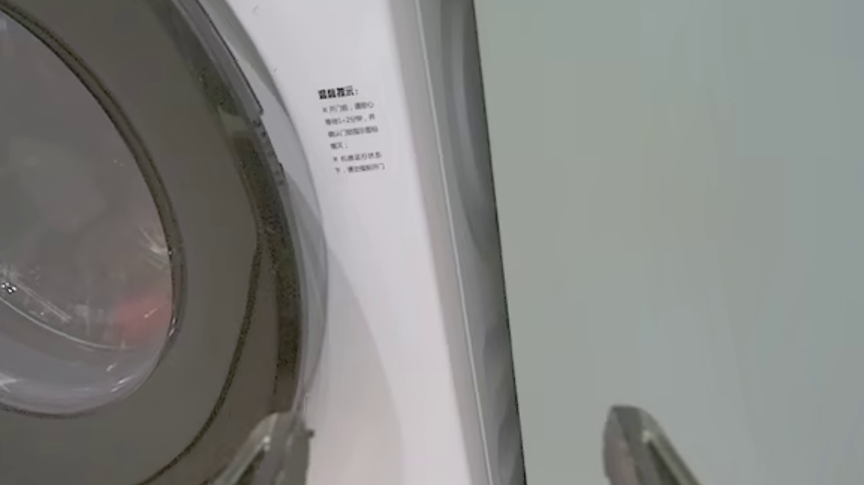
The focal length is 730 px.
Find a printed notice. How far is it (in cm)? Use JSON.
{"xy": [352, 130], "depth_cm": 39.9}
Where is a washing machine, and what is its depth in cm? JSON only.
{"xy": [12, 33], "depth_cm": 41.6}
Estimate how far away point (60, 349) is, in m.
0.56
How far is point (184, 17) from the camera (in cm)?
36.2
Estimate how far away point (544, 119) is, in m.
0.39
